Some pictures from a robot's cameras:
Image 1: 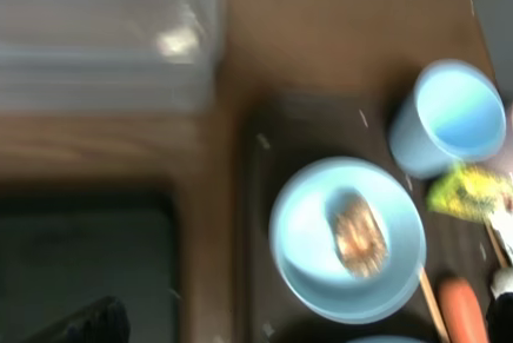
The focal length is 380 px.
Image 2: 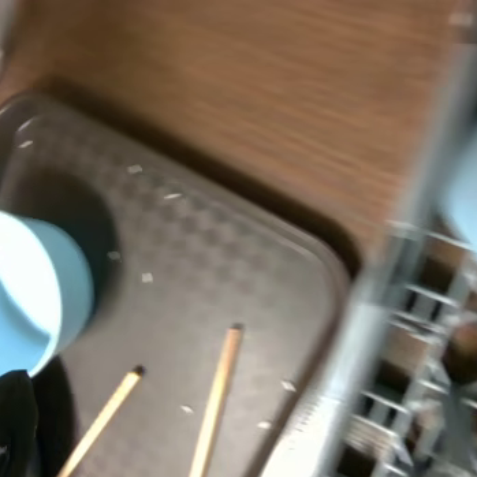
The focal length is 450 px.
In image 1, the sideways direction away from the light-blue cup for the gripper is left.
